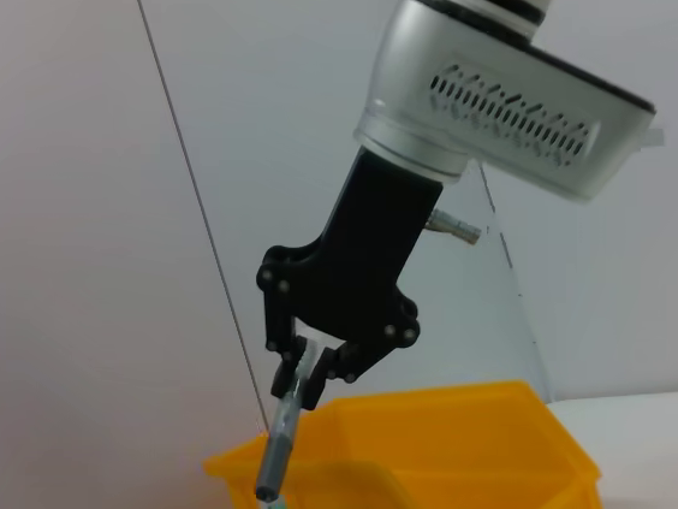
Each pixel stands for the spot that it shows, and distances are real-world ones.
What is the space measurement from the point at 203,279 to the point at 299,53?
271mm

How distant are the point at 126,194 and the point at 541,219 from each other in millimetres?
489

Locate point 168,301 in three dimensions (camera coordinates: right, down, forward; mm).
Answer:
(-137, 38, 589)

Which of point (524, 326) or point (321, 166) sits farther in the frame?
point (524, 326)

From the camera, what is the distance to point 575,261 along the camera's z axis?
842mm

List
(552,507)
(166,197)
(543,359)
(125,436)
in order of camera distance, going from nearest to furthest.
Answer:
(552,507) < (125,436) < (166,197) < (543,359)

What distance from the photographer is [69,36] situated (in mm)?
583

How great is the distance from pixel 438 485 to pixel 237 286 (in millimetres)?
236

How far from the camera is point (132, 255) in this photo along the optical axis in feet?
1.89

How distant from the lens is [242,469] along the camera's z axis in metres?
0.49

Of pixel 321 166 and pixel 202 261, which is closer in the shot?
pixel 202 261

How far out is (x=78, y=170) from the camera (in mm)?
564

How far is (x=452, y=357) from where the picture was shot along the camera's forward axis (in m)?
0.80

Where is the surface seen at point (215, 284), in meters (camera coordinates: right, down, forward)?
(-0.105, 0.026, 0.622)

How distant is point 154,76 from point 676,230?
1.754ft

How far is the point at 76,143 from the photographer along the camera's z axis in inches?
22.32

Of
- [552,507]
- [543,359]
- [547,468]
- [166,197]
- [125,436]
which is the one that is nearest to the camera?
[552,507]

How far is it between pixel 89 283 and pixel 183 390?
11.2 centimetres

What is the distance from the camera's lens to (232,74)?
68.3cm

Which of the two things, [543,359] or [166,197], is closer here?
[166,197]

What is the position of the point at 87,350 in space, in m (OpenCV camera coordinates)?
(-0.185, 0.071, 0.537)

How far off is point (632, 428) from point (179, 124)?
50.8 cm

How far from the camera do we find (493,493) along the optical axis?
50.1cm
